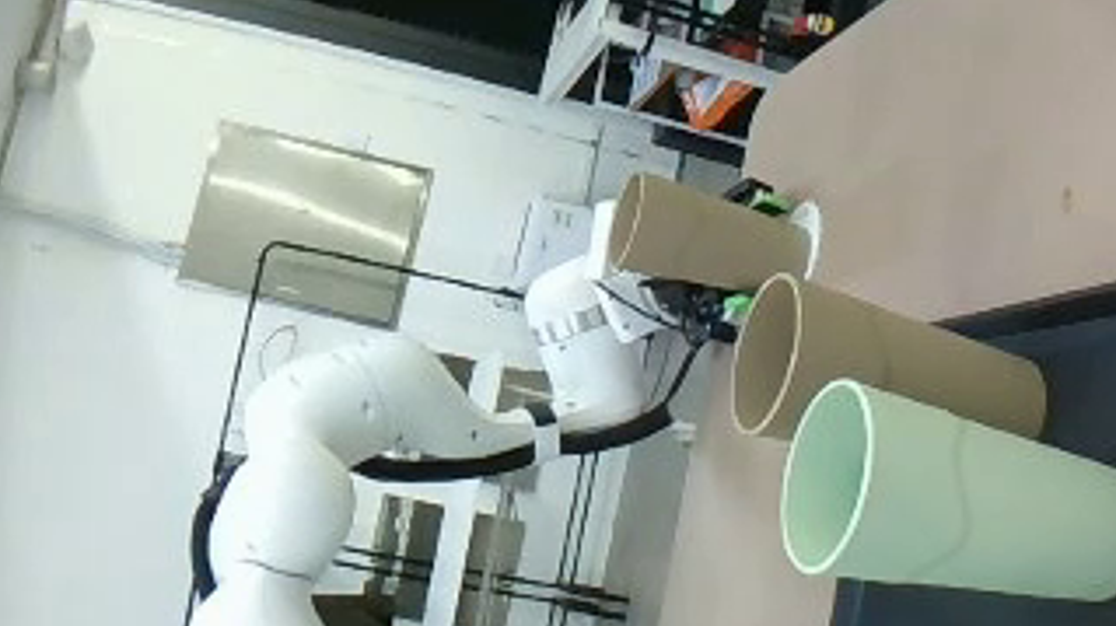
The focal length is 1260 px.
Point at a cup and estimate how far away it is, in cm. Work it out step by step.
Position in the image: (904, 494)
Edge pixels: (956, 584), (974, 424)
Span in pixels = sqrt((974 - 956)^2 + (584 - 424)^2) = 161 px
Real span: about 7.0 cm
Depth = focal length * real span / span in pixels = 1260 * 7.0 / 161 = 54.8 cm
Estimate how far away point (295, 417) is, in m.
1.071
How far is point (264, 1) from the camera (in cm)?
446.5
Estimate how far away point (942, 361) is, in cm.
65.7
